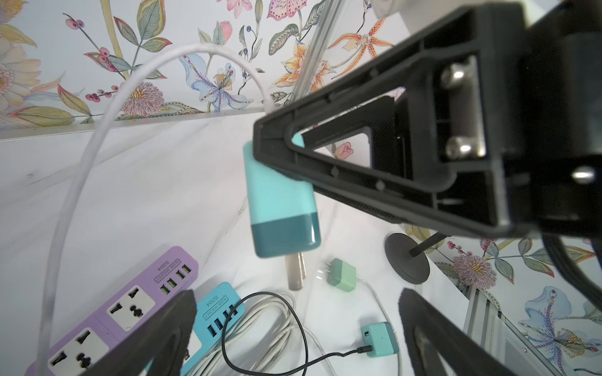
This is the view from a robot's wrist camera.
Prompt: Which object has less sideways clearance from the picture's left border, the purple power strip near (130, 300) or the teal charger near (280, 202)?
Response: the purple power strip

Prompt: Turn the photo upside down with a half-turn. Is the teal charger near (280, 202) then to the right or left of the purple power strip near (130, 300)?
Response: left

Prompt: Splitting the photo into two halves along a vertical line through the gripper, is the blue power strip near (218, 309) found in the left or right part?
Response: left

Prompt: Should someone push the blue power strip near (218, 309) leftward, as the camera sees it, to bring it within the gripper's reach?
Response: no

